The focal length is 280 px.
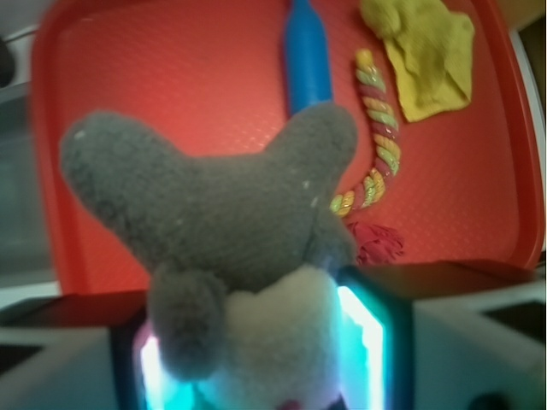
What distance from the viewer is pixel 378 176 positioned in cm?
20.9

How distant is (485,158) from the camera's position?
0.734ft

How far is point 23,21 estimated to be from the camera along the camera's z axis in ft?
0.702

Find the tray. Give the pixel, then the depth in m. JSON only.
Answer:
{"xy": [155, 94], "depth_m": 0.218}

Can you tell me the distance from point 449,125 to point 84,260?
317 millimetres

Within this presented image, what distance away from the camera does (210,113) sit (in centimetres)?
21.9

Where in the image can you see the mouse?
(231, 231)

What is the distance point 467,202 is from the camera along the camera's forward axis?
0.737 ft

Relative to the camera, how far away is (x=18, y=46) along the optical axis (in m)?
0.219

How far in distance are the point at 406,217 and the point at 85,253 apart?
0.261 metres

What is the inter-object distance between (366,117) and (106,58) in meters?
0.213

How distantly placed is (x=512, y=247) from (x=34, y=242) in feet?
1.349

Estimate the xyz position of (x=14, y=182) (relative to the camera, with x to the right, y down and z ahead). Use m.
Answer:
(-0.210, -0.023, 0.224)

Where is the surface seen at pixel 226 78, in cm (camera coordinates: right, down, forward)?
(-2.6, -10.2, 21.8)

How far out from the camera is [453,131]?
0.222m

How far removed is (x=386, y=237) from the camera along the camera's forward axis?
0.189 meters

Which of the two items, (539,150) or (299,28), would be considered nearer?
(299,28)
